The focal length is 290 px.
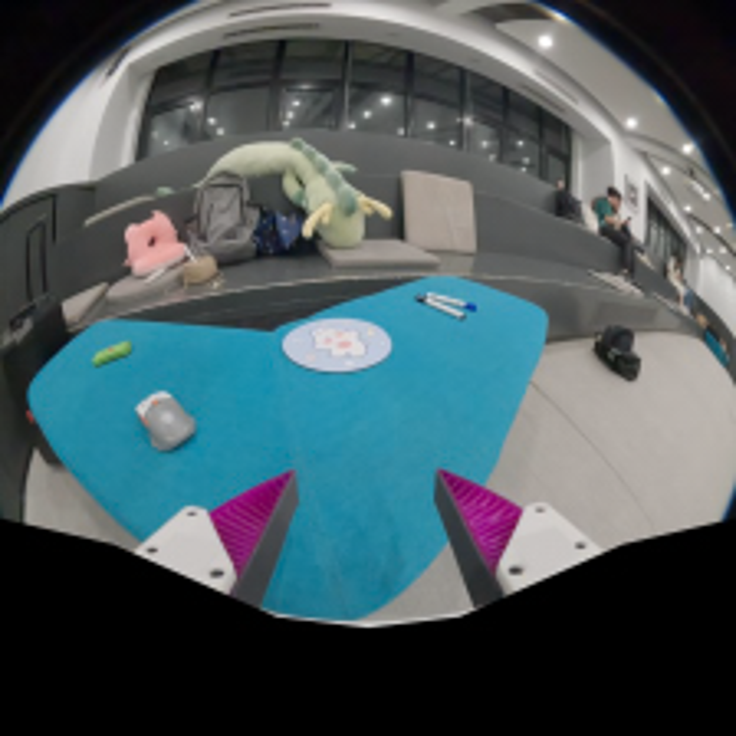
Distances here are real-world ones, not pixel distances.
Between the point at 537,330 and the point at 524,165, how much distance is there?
3870mm

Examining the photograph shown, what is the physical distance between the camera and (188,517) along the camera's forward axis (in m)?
0.087

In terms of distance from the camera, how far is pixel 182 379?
413mm

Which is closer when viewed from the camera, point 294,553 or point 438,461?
point 294,553

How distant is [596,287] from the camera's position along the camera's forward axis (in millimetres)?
1441

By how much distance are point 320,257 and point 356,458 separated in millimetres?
1052

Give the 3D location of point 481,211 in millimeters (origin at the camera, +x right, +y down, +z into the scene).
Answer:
(715, -981, 1529)

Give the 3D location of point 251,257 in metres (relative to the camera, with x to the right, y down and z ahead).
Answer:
(-0.529, -0.493, 1.160)

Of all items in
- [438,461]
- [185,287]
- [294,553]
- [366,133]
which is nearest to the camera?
[294,553]

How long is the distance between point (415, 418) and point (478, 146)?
12.280 feet

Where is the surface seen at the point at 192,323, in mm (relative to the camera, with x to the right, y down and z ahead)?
(-569, -140, 798)

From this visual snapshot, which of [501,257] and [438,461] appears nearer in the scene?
[438,461]

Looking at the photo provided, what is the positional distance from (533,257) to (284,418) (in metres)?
2.242

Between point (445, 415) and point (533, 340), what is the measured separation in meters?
0.395

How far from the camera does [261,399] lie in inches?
15.32

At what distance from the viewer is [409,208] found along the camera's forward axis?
52.77 inches

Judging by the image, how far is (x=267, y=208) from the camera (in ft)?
3.780

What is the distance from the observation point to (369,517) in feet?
0.828

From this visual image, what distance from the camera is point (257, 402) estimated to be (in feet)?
1.256

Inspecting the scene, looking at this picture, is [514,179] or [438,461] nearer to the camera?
[438,461]

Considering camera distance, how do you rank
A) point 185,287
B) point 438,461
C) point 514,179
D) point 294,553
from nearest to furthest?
point 294,553 < point 438,461 < point 185,287 < point 514,179

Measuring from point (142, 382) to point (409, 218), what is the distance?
4.598 feet

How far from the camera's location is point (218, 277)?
941mm
